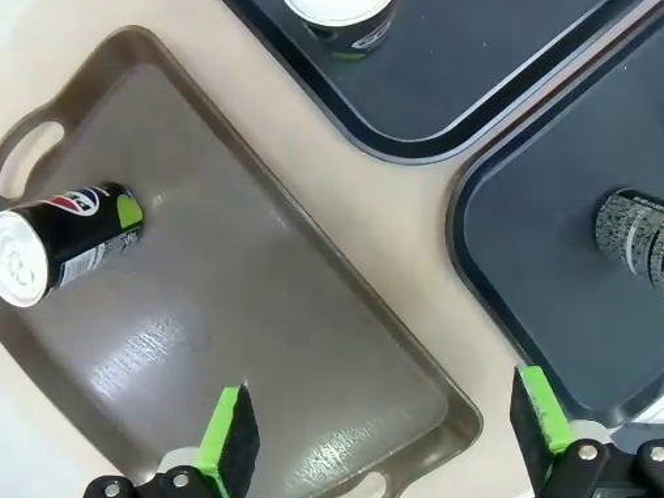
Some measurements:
further back: the spot at pixel (x=289, y=388) or the spot at pixel (x=194, y=51) = The spot at pixel (x=289, y=388).
the spot at pixel (x=72, y=303) depth (from camera) = 35 cm.
camera proximity the spot at pixel (x=194, y=383) vs the spot at pixel (x=268, y=164) = The spot at pixel (x=268, y=164).
